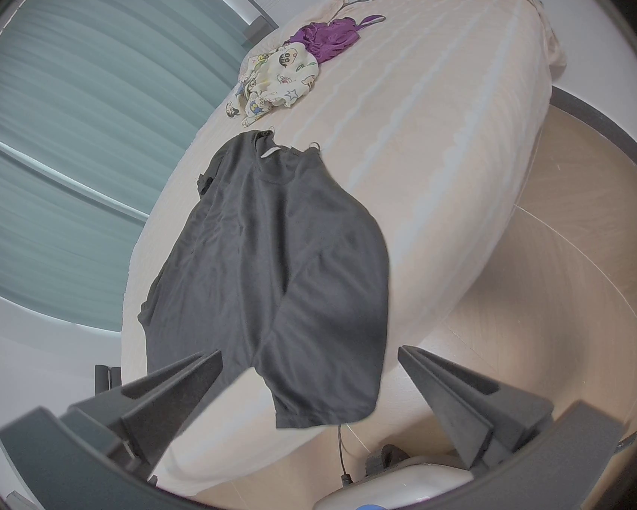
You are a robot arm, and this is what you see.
[request] Distance from the spot at (399, 120) to the spot at (413, 242)? Measure in millimeters. Digits only.
[reply] 146
[request] Estimate the camera's range to the spot at (167, 215). Measure in millimeters. Digits only.
[reply] 632
[request] Tell me how much more distant the spot at (172, 140) is than the spot at (283, 431). Measure in millimeters. Digits only.
[reply] 965
[request] Find the depth of the spot at (144, 258). Measure in millimeters. Digits only.
[reply] 702
[request] Tell me if the spot at (399, 120) is beyond 300 millimeters from the camera.
[reply] no
[request] If I'm looking through this camera, how far away is the spot at (413, 242)? Measure in millimeters. Digits only.
[reply] 143
[request] Please verify whether the lens is less than 340 millimeters from the spot at (373, 398).
[reply] yes
